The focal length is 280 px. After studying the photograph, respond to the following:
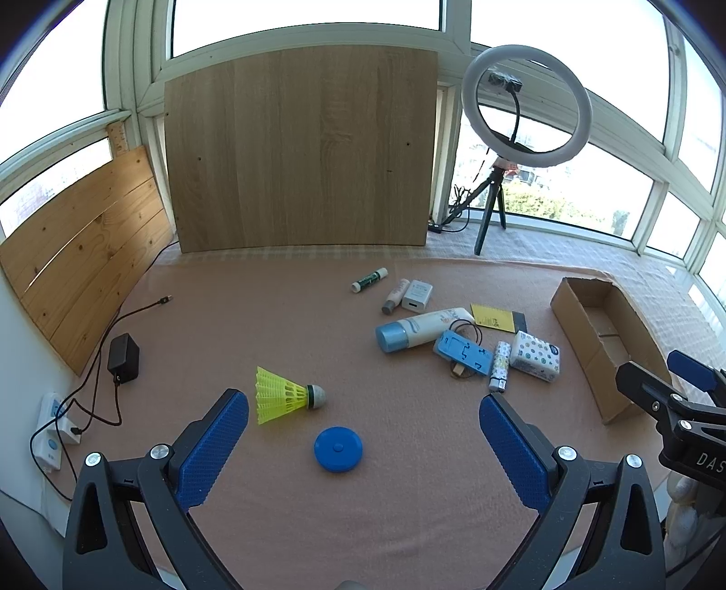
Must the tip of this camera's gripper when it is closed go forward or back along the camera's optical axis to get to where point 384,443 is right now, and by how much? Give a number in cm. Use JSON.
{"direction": "forward", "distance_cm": 14.8}

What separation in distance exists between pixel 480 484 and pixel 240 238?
59.7 centimetres

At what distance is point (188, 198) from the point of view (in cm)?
47.7

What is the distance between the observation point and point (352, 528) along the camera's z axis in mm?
209

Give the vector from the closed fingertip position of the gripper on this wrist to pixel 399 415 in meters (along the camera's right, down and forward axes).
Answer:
(0.040, 0.086, 0.173)

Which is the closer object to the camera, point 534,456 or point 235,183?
point 534,456

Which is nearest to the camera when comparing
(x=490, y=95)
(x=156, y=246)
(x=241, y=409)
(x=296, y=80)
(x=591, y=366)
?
(x=241, y=409)

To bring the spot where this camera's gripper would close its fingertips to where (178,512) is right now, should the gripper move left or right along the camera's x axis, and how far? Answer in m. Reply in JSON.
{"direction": "left", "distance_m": 0.043}

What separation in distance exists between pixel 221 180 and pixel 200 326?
0.980ft

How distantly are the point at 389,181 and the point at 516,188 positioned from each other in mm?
410

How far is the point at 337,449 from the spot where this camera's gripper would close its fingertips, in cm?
17.1

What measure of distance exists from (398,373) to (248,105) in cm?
53.1

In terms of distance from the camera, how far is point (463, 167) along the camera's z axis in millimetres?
578

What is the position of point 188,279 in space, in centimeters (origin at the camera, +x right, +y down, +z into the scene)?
(-35.1, -6.1, 47.5)

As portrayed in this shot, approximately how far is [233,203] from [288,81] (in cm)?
26.9

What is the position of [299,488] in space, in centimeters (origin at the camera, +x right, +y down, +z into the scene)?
(-6.6, 18.2, 23.8)

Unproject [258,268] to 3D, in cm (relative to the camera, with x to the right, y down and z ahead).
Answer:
(-20.0, -7.7, 49.7)

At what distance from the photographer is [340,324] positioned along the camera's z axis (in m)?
0.402

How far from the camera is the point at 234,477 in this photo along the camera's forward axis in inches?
9.32

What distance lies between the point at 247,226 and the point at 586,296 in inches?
27.57

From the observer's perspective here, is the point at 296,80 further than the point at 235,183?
No

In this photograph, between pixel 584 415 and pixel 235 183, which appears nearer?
pixel 584 415

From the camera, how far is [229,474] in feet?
0.782

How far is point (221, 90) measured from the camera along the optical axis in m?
0.358

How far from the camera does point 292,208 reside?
0.511 m

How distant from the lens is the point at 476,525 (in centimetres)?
20.4

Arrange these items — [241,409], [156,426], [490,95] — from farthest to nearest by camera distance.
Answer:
1. [490,95]
2. [156,426]
3. [241,409]
